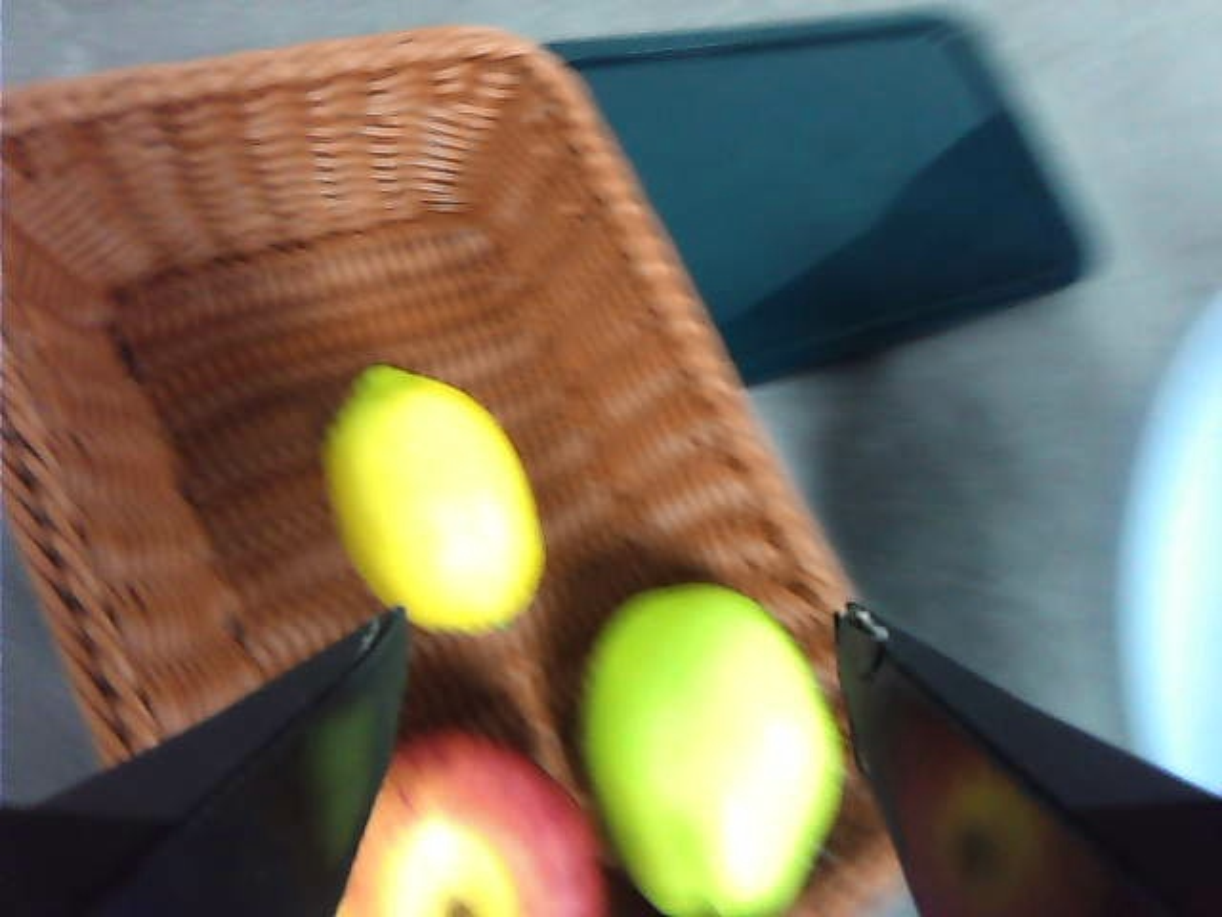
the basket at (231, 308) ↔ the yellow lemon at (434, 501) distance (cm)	11.2
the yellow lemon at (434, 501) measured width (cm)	5.5
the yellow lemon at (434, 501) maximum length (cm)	8.1
